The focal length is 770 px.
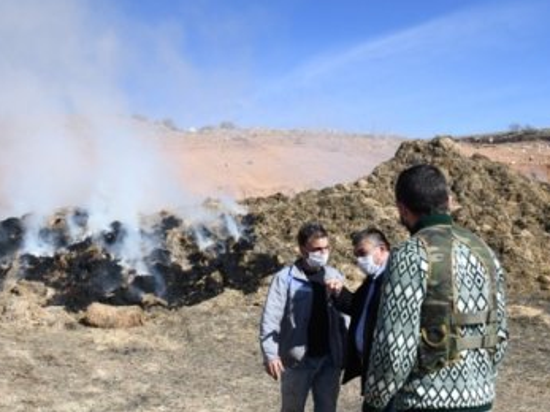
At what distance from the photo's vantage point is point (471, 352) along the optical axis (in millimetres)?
2822

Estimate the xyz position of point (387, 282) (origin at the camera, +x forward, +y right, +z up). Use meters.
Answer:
(2.79, 0.40, -0.28)

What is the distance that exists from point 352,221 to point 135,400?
25.5ft

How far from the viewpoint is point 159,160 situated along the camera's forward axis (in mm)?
24265

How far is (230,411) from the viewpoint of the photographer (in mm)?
7242

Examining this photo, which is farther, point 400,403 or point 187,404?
point 187,404

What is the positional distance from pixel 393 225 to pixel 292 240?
77.3 inches

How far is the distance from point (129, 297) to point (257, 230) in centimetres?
273

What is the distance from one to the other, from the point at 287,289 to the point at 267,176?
2188 cm

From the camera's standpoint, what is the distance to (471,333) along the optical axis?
2.83 metres

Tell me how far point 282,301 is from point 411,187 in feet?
6.29

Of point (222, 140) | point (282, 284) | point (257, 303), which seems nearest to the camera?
point (282, 284)

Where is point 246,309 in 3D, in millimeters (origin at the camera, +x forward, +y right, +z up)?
(11615, -434, -1576)

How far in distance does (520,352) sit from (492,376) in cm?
662

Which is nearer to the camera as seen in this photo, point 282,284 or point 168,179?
point 282,284

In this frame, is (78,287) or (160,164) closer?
(78,287)

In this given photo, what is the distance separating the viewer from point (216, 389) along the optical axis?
8.00 metres

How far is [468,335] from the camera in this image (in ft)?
9.26

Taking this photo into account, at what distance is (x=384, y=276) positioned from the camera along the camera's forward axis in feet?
9.37

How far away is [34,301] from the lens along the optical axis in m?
12.0

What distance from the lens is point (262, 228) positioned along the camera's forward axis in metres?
14.3

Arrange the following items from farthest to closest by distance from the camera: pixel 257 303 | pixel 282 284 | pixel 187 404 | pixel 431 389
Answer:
pixel 257 303 > pixel 187 404 > pixel 282 284 > pixel 431 389

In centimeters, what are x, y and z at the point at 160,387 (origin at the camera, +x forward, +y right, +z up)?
(804, -121, -193)
